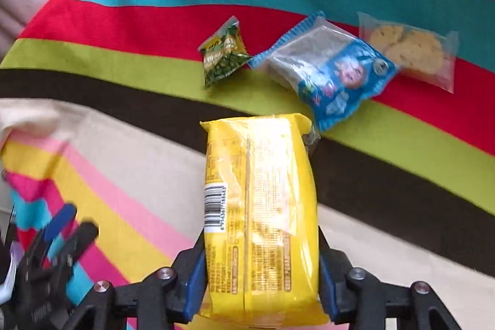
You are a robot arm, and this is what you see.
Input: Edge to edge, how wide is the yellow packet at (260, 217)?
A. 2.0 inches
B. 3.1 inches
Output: A. 2.0 inches
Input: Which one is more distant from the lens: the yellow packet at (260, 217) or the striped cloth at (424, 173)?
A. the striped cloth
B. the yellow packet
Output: A. the striped cloth
